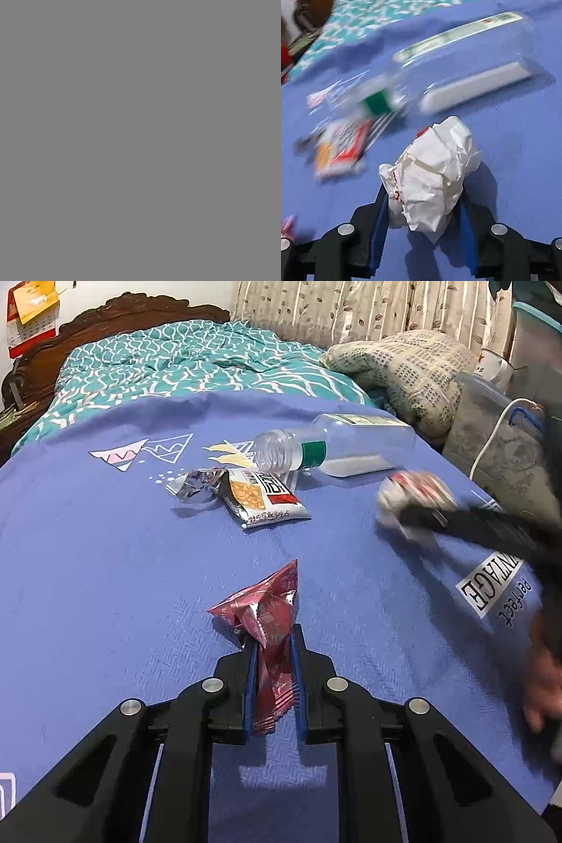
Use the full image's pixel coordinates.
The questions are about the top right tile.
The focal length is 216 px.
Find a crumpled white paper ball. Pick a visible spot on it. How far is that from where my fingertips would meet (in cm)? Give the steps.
Where the fingertips would meet: at (423, 198), depth ≈ 12.9 cm
Crumpled white paper ball: at (435, 179), depth ≈ 9.5 cm
Forward = object depth - fingertip depth = 9.5 - 12.9 = -3.4 cm
Right of the fingertips ≈ 0.5 cm
Down from the fingertips ≈ -1.8 cm
Total distance = √(forward² + right² + down²) = √((-3.4)² + 0.5² + (-1.8)²) = 3.9 cm
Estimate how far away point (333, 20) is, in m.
0.88
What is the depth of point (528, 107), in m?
0.16
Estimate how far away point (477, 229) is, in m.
0.08
